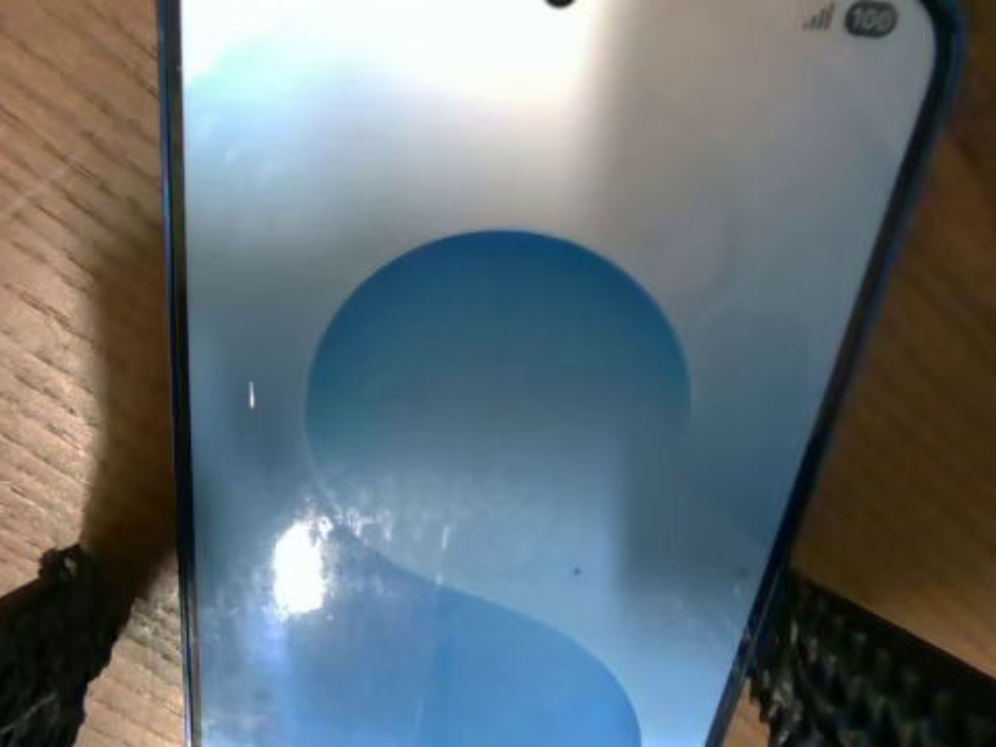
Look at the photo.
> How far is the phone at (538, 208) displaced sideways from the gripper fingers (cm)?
1.3 centimetres to the right.
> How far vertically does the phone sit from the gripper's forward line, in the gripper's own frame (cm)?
5.6 centimetres up.
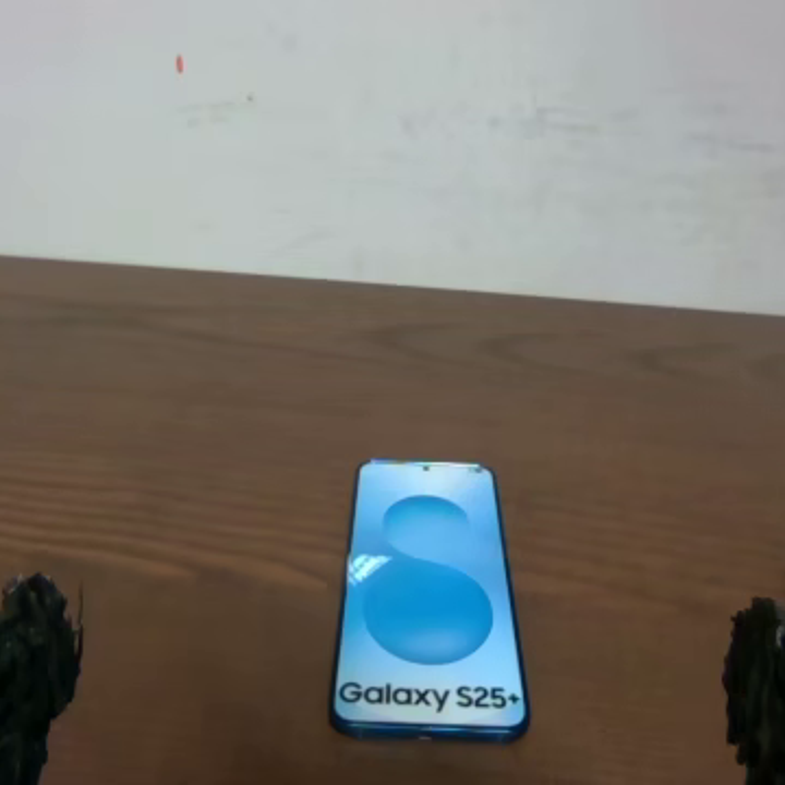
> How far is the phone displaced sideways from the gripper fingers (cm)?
1.1 centimetres to the right.
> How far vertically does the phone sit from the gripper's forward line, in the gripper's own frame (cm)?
14.6 centimetres down.
